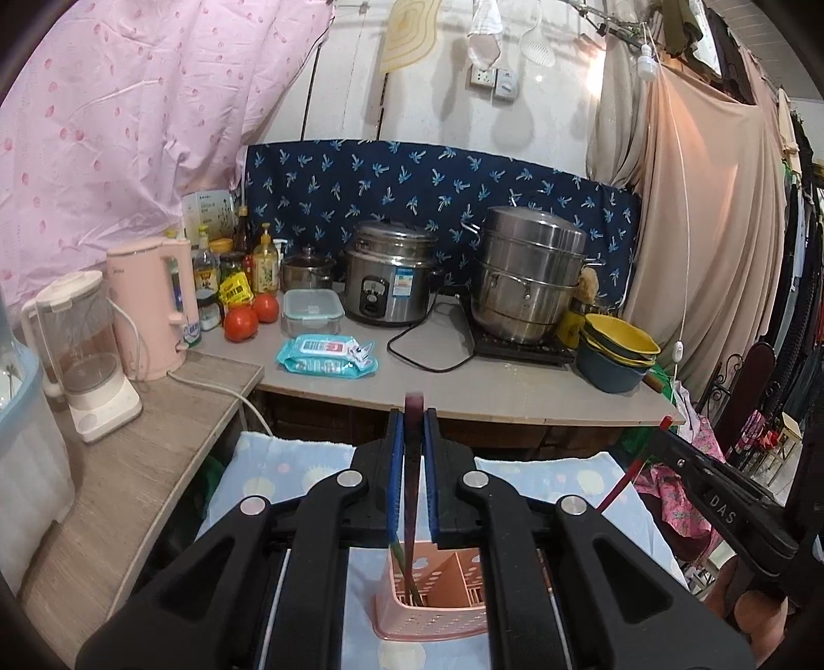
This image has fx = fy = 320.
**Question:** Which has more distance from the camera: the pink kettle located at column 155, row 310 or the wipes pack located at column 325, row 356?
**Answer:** The wipes pack is further away.

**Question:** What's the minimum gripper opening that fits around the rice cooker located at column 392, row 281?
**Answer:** That'd be about 22.3 cm.

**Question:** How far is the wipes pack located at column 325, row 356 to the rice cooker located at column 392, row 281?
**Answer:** About 27.6 cm apart.

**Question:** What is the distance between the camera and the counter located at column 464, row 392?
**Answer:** 63.3 cm or so.

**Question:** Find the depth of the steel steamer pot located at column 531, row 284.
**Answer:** The steel steamer pot located at column 531, row 284 sits about 69.3 cm away.

